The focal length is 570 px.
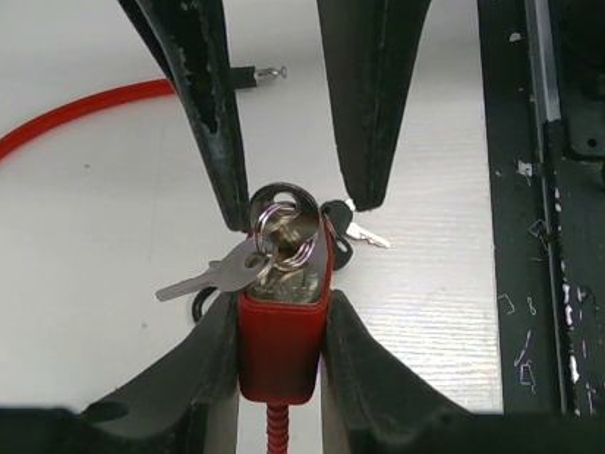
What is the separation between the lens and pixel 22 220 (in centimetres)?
41.2

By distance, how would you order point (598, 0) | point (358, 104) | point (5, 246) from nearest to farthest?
1. point (358, 104)
2. point (598, 0)
3. point (5, 246)

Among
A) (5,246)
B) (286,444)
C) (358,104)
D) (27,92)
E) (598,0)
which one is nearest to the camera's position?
(358,104)

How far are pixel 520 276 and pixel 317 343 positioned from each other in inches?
12.55

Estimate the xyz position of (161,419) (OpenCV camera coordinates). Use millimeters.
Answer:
(-17, 23, 68)

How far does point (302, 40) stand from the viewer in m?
0.443

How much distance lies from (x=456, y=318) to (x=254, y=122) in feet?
0.660

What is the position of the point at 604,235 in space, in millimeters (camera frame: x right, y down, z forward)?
(205, 6, 387)

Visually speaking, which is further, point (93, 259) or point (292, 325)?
point (93, 259)

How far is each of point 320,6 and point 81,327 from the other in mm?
340

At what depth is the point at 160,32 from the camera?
83mm

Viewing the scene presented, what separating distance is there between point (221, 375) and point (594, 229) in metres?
0.362

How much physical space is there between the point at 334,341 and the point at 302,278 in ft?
0.047

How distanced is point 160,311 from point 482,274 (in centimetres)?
22.0

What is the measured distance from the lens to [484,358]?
0.370 meters

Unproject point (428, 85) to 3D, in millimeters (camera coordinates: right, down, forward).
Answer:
(94, -106, 428)

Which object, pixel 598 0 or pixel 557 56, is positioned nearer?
pixel 598 0

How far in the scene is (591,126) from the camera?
0.400 metres

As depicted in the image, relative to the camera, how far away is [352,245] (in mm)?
395

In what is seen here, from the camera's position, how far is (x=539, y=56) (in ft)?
1.420

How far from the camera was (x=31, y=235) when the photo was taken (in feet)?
1.342

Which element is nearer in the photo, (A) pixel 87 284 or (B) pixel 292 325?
(B) pixel 292 325

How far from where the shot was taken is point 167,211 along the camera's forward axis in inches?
16.10
